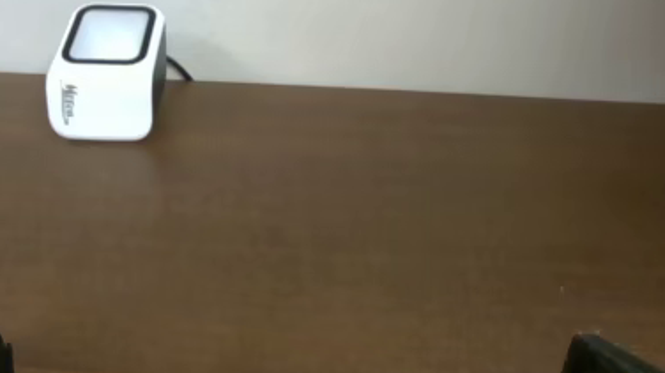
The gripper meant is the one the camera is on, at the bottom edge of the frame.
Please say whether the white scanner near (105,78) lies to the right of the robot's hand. nope
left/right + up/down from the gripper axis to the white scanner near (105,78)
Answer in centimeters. The gripper should go 15.2 centimeters to the left and 7.4 centimeters down.
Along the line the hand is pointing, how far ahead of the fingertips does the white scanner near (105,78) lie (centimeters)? It's 38.9 centimeters.
